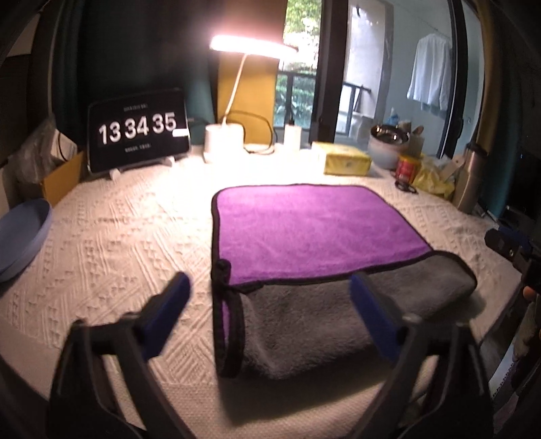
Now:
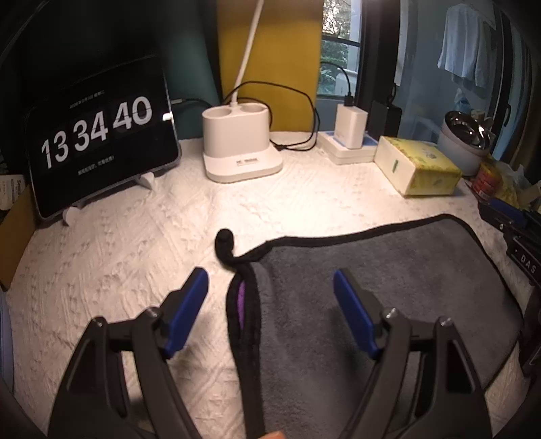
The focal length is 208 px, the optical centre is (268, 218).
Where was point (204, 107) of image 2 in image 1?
[207, 124]
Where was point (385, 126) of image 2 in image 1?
[318, 136]
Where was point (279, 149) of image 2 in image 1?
[249, 153]
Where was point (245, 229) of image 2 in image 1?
[225, 180]
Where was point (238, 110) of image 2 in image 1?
[226, 127]
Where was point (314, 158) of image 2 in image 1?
[271, 158]
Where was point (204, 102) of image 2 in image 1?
[206, 122]
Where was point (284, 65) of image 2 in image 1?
[254, 102]
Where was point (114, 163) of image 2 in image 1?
[150, 149]
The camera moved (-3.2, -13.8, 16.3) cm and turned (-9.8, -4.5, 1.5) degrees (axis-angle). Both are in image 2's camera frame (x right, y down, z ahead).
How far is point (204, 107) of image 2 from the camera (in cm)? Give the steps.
Match in image 1: (207, 124)
Lens distortion: too large to triangulate
Estimated depth ≈ 27.1 cm
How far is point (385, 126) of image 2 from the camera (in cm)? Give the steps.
Match in image 1: (318, 136)
Lens distortion: too large to triangulate
Estimated depth ≈ 26.7 cm
